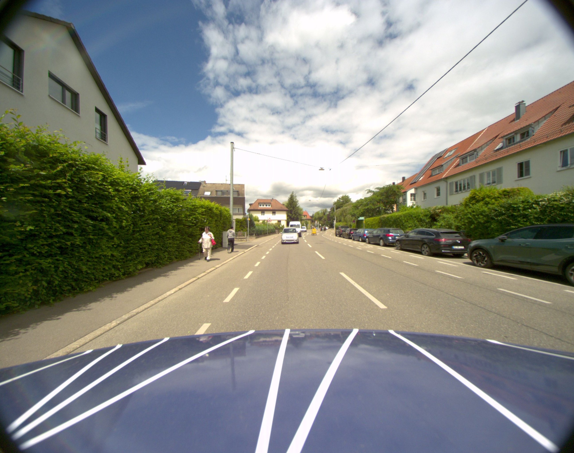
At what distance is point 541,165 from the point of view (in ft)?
51.6

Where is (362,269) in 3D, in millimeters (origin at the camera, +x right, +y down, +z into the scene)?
(2823, 1538, 7694)

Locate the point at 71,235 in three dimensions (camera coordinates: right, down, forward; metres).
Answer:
(-4.53, 0.15, 4.22)

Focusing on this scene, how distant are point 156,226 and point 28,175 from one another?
3.76 meters

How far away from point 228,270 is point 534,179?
24.3 meters

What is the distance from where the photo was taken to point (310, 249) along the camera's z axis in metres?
14.3

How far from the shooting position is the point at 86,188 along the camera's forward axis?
172 inches

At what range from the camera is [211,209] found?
40.2ft

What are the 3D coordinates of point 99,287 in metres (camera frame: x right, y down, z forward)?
(-4.86, 1.52, 5.20)

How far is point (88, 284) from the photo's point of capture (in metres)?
4.74

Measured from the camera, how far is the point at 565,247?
530 cm

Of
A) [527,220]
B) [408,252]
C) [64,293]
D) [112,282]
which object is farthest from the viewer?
[408,252]

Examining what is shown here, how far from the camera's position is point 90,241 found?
15.3 feet

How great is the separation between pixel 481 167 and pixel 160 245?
94.9ft

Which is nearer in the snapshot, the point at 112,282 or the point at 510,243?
the point at 112,282

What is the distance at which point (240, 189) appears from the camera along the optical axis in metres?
38.6

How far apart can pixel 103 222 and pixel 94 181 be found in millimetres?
999

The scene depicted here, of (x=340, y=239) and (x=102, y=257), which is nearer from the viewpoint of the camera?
(x=102, y=257)

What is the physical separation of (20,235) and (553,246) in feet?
39.5

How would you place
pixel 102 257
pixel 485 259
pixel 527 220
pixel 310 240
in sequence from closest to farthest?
pixel 102 257 < pixel 485 259 < pixel 527 220 < pixel 310 240

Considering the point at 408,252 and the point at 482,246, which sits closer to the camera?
the point at 482,246

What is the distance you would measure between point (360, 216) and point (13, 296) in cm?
3633

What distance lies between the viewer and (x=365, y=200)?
32.3 metres
